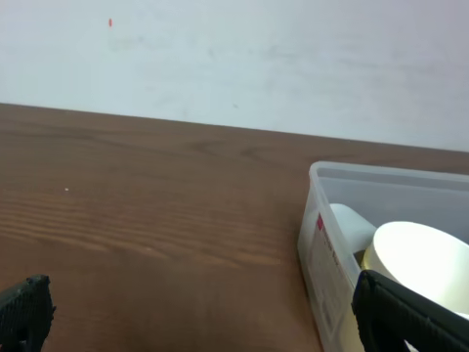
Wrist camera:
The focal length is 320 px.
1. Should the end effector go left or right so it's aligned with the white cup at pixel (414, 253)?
right
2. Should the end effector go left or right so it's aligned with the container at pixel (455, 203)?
right
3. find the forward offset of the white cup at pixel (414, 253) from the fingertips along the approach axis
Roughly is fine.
9 cm
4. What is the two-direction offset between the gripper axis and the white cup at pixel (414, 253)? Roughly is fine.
14 cm right; 6 cm down
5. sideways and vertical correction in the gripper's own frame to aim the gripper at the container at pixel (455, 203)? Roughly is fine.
26 cm right; 9 cm down
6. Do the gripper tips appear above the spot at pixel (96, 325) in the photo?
yes
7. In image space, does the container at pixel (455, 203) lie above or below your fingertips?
above
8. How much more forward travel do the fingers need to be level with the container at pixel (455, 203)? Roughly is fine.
20 cm
